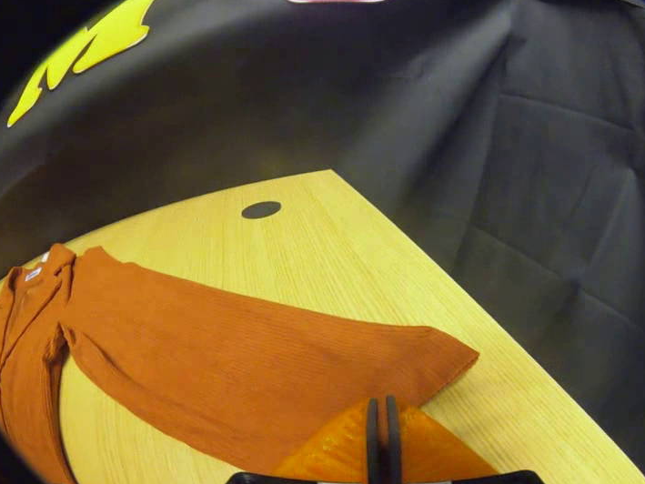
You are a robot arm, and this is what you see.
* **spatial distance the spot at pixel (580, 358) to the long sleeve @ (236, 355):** 63.4 cm.
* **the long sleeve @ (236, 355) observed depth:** 17.8 cm.
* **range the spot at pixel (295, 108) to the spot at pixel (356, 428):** 49.7 cm.
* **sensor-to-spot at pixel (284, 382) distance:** 15.4 cm.
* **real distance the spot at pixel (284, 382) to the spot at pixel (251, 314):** 7.4 cm.
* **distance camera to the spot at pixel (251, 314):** 21.4 cm.
